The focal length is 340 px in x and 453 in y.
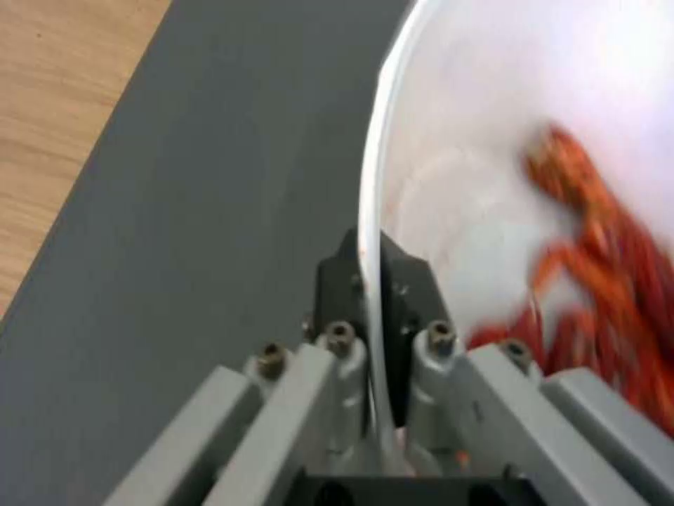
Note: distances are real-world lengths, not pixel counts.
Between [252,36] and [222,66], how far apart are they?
0.03m

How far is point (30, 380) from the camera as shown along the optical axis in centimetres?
16.5

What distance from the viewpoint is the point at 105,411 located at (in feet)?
0.54

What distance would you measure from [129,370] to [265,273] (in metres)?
0.08

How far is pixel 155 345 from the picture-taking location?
0.18 m

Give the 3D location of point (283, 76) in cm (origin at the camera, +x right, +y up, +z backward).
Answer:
(-3.9, 9.8, -25.2)

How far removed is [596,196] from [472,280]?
8.1 cm

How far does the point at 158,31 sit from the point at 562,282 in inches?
11.89

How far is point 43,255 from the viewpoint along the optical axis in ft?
0.61

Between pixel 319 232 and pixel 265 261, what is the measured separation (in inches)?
1.42

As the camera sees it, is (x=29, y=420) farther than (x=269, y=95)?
No

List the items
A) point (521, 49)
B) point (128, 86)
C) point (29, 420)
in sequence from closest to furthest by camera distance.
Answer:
1. point (29, 420)
2. point (521, 49)
3. point (128, 86)

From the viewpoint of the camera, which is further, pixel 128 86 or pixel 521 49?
pixel 128 86

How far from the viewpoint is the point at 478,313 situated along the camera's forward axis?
7.71 inches

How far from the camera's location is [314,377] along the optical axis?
8.0 cm

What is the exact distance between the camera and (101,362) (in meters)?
0.17

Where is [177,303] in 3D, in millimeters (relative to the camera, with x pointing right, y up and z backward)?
(-87, -21, -186)

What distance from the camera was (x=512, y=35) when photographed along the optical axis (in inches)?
7.18

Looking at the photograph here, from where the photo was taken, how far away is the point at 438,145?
19.7 centimetres

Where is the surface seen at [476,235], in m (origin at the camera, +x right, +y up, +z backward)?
(0.085, 0.008, -0.207)

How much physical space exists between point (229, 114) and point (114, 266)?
0.334 ft

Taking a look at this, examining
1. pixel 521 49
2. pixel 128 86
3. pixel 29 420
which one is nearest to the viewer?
pixel 29 420

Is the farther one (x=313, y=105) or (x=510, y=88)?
(x=313, y=105)
